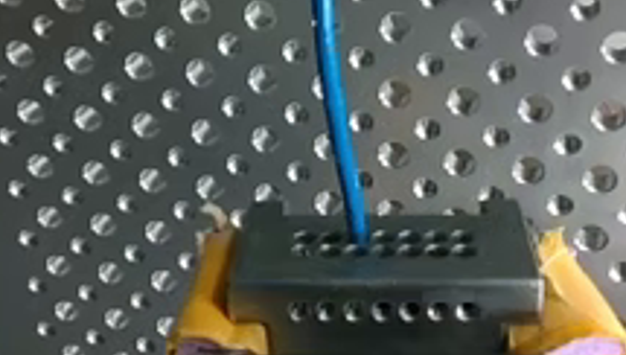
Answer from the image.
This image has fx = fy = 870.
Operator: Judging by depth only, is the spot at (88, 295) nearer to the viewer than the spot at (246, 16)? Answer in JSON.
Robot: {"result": false}
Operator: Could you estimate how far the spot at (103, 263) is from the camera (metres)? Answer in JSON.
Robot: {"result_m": 0.315}
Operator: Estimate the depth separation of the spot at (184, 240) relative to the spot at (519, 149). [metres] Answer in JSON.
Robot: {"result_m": 0.051}
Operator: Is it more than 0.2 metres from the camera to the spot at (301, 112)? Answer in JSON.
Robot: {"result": true}
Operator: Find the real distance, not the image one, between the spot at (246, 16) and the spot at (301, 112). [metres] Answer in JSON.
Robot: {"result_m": 0.034}
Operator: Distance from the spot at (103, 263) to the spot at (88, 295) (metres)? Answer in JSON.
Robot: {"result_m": 0.019}
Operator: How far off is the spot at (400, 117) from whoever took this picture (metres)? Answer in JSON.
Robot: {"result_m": 0.254}
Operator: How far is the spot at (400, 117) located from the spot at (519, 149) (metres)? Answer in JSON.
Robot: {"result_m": 0.036}
